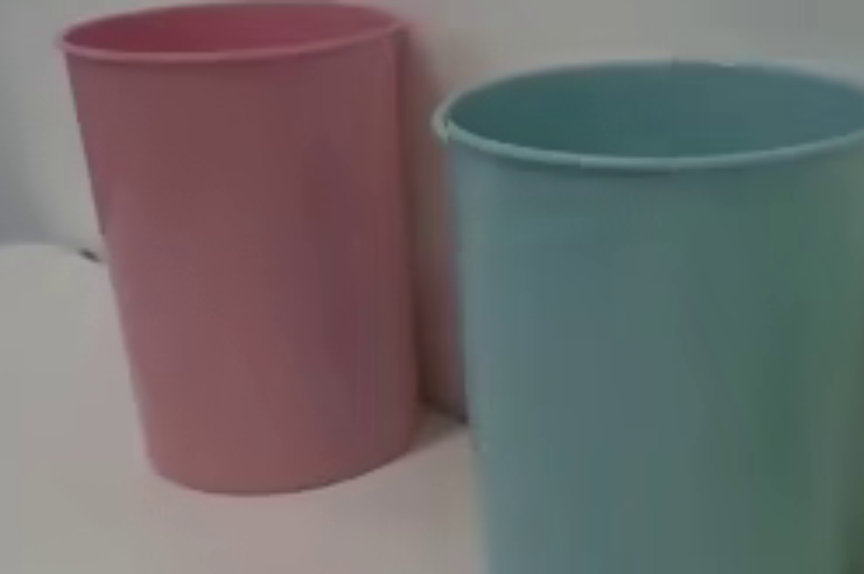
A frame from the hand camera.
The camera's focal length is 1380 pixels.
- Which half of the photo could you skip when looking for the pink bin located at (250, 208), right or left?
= right
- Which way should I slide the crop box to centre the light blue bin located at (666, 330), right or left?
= right
